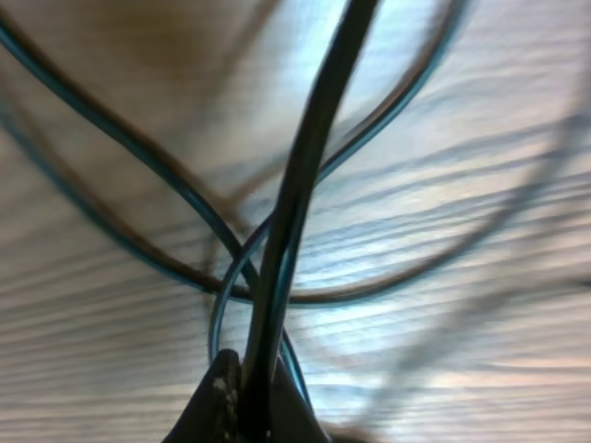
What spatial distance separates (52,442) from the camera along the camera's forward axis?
0.197 meters

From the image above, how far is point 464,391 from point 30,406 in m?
0.199

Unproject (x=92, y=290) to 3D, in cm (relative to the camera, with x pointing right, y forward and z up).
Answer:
(-7.9, 16.3, -2.7)

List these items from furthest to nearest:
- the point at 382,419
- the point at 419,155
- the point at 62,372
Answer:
the point at 382,419 > the point at 62,372 > the point at 419,155

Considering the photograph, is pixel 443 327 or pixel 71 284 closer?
pixel 71 284

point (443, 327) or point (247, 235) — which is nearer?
point (247, 235)

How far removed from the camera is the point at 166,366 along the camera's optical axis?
0.182 m

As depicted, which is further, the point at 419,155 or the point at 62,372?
the point at 62,372

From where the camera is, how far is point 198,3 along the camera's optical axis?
12.4 centimetres

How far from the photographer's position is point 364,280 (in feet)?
0.567

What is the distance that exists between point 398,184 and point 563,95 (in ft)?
0.193

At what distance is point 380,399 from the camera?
203 mm

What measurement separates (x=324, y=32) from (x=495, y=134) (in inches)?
2.66

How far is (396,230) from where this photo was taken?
0.164 m

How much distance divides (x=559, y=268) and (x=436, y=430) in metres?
0.097

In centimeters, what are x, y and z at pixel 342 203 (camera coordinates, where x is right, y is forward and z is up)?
(1.6, 15.7, 0.6)

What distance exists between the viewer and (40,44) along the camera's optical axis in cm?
12.4

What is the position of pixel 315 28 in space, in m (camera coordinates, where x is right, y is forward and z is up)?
(0.006, 0.131, 0.058)

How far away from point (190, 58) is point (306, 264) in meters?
0.084

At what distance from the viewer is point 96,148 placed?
13.9 cm

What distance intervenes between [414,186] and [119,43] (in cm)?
10.8

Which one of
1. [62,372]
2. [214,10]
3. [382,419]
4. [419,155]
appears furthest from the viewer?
[382,419]

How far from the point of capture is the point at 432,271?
174 mm
